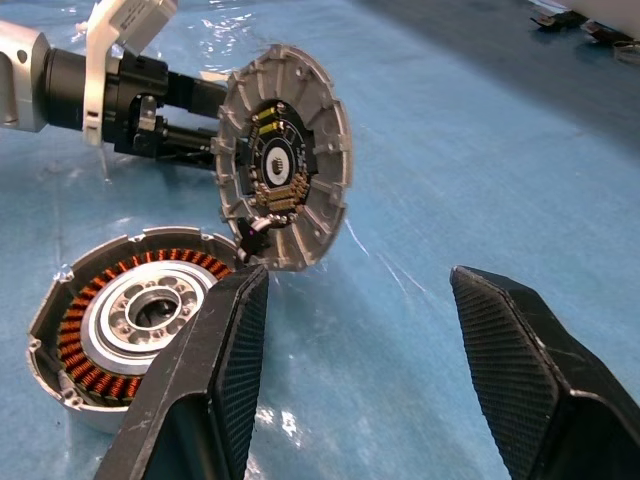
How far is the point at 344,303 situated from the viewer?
0.697ft

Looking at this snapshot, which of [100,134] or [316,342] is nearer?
[316,342]

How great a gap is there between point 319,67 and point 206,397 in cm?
11.9

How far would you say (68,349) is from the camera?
160mm

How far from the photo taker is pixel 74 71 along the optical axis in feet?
0.762

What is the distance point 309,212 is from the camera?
0.496ft

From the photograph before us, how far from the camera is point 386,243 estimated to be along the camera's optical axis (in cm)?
24.5

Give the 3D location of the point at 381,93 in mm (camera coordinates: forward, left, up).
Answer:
(393, -67, 148)

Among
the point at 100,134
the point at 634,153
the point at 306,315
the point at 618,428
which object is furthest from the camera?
the point at 634,153

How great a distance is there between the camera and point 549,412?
6.3 centimetres

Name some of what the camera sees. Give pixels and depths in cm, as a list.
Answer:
- motor housing [131,320]: 17.0 cm

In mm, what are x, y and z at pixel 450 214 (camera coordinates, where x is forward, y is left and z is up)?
(265, -91, 18)

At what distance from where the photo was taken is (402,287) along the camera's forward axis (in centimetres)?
22.1

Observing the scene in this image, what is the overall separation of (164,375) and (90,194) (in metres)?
0.248

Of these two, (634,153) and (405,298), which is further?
(634,153)

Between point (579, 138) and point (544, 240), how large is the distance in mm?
154

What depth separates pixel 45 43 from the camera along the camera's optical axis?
9.03 inches

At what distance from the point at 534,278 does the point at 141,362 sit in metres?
0.210
